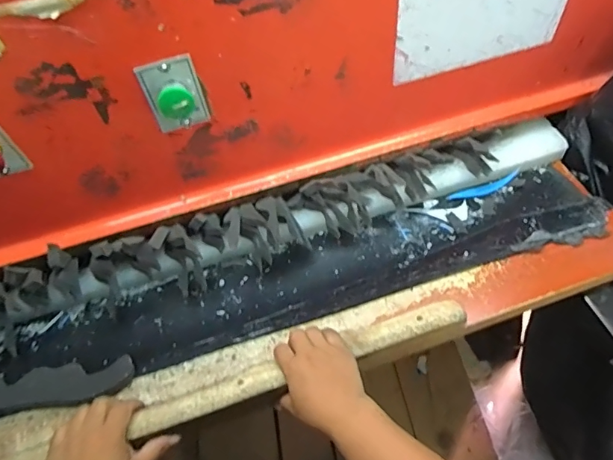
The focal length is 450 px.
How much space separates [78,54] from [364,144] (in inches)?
15.09

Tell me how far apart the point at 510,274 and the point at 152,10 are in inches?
21.64

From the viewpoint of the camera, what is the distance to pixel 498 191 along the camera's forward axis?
73.5 centimetres

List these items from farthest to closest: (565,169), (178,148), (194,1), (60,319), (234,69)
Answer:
(565,169)
(60,319)
(178,148)
(234,69)
(194,1)

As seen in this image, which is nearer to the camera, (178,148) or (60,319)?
(178,148)

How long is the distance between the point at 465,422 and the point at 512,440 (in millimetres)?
164

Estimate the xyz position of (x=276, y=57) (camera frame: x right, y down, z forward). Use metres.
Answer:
(-0.034, -0.200, 0.530)

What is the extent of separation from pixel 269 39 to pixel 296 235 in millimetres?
261

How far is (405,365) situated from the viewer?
4.701ft

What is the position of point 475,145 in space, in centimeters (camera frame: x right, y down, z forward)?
(26.3, -13.1, 69.8)

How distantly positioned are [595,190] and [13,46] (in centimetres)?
79.9

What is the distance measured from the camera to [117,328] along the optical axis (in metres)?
0.656

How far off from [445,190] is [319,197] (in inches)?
8.26

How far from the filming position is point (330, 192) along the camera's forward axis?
684 mm

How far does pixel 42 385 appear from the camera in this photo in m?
0.583

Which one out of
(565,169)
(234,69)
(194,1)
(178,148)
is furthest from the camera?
(565,169)

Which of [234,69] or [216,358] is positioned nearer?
[234,69]

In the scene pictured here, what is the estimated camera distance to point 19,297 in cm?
63.7

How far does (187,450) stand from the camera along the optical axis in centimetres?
132.5

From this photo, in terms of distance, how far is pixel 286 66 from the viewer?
54.2 cm

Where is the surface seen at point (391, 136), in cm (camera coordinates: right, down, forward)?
(12.9, -14.1, 68.0)

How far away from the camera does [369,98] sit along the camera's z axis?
61.9 cm
